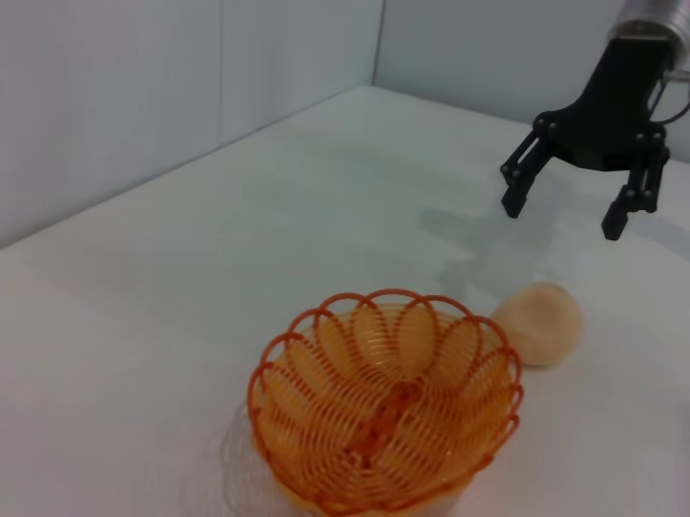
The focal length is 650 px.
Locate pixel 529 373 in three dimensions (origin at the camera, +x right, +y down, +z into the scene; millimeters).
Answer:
(136, 79, 468)

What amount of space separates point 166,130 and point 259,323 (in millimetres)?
262

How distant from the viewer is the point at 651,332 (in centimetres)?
53.0

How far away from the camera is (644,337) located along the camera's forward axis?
52.3 cm

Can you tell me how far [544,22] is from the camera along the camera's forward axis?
87.8cm

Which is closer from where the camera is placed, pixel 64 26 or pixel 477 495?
pixel 477 495

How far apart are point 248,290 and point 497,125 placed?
539 millimetres

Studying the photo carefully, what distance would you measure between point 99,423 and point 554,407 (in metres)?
0.289

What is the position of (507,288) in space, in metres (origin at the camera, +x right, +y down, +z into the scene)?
(0.143, 0.023, 0.557)

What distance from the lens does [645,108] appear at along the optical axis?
1.491 feet

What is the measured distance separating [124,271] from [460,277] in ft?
0.906

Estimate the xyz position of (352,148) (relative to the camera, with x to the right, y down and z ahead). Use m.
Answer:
(0.017, -0.135, 0.780)

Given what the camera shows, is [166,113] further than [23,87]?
Yes

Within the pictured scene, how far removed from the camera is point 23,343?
17.26 inches

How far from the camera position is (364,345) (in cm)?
44.1

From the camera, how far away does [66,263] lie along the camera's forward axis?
0.516m

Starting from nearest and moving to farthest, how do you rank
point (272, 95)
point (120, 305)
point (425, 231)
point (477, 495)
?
point (477, 495) < point (120, 305) < point (425, 231) < point (272, 95)

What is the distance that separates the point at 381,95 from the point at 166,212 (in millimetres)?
475

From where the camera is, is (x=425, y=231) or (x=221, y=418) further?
(x=425, y=231)

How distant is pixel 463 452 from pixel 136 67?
424 mm

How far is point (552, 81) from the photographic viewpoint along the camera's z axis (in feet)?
2.970

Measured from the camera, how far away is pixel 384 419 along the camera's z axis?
1.316 ft

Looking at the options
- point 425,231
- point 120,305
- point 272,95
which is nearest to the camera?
point 120,305
